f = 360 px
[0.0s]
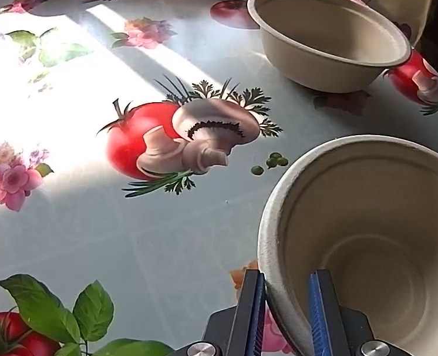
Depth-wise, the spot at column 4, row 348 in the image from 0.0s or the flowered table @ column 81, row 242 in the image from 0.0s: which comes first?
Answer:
the spot at column 4, row 348 in the image from 0.0s
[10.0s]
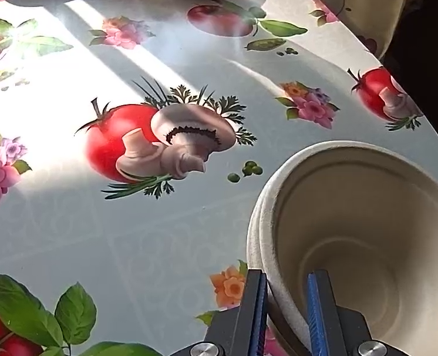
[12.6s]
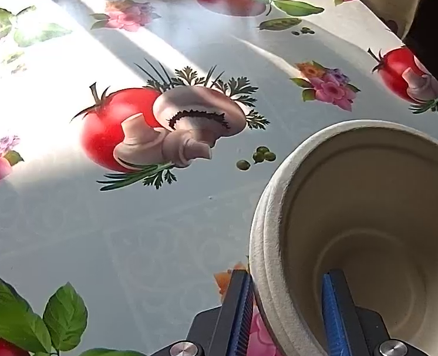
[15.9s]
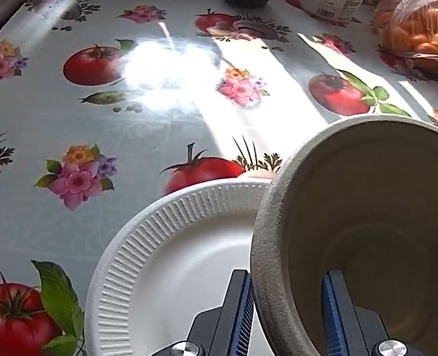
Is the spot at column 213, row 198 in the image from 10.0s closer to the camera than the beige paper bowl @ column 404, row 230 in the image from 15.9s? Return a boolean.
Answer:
false
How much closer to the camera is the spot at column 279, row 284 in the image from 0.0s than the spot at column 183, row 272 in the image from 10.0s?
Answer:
6.0 cm
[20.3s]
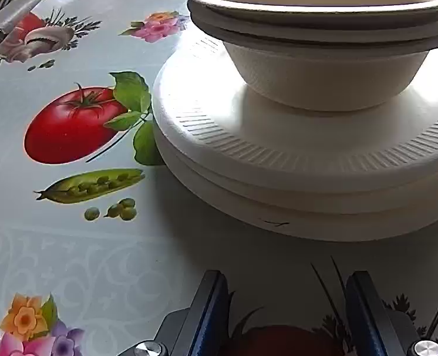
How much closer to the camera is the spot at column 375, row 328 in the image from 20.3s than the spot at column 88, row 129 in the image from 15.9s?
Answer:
19.1 cm
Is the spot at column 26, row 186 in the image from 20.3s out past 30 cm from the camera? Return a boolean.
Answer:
false
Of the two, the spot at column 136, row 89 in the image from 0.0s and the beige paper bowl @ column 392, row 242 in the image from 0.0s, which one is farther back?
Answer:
the spot at column 136, row 89 in the image from 0.0s
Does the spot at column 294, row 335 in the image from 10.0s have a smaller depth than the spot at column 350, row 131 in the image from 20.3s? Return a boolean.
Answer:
true
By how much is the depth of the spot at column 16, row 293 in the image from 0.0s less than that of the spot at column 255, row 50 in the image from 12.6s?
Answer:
11.3 cm
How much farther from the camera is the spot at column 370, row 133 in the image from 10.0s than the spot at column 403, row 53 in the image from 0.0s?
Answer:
5.9 cm
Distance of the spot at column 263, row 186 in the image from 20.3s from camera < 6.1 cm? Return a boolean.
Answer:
false
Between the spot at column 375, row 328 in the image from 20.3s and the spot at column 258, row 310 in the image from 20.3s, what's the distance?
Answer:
5.0 cm
